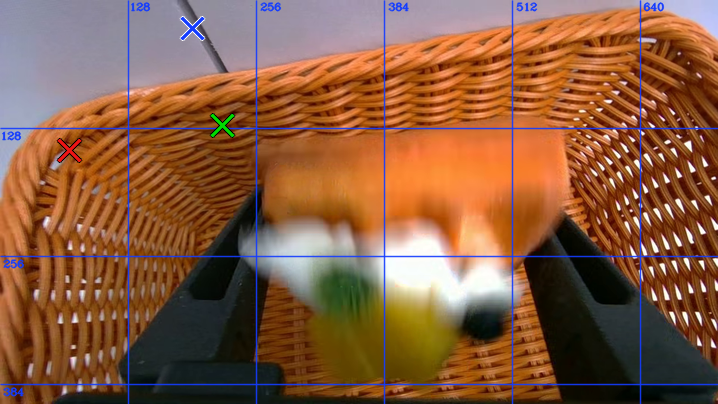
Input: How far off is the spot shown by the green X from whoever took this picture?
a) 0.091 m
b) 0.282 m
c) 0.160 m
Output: c) 0.160 m
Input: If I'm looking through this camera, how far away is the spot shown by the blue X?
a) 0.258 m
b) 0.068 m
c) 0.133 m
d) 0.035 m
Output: c) 0.133 m
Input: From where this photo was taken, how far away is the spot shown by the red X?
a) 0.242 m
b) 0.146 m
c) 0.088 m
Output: b) 0.146 m
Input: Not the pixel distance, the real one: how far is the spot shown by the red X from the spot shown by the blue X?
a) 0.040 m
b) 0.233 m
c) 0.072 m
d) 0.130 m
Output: c) 0.072 m
